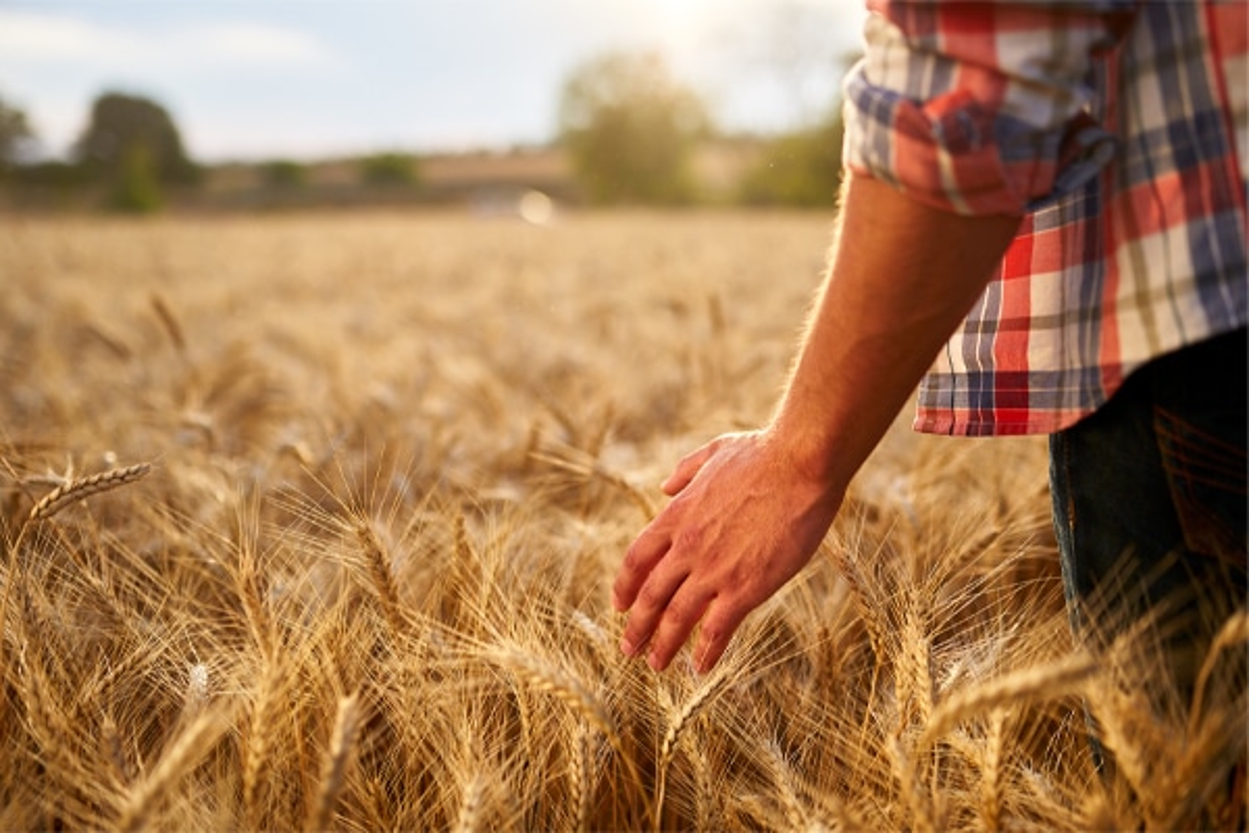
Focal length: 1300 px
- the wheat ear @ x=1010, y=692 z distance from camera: 26.0 inches
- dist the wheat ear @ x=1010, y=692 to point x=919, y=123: 11.4 inches
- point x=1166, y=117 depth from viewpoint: 26.8 inches
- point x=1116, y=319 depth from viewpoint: 27.8 inches
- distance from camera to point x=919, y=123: 25.2 inches
